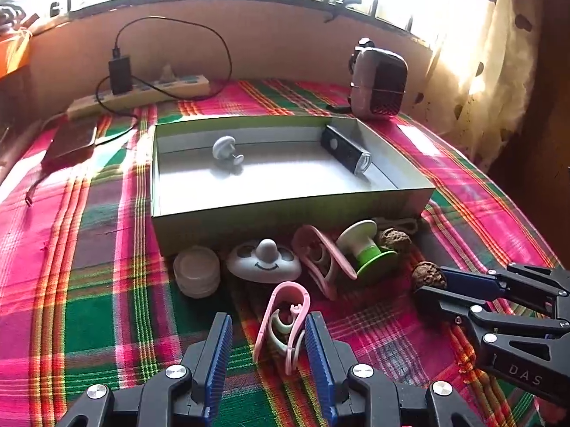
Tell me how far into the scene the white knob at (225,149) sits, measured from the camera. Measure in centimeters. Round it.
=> Around 24 centimeters.
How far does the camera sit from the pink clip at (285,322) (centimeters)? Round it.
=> Around 15 centimeters.
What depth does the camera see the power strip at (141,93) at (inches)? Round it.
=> Around 14 inches.
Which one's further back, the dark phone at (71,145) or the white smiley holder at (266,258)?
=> The dark phone.
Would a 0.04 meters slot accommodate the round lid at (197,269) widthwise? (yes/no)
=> Yes.
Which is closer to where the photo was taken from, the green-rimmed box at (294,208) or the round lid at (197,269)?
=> The round lid.
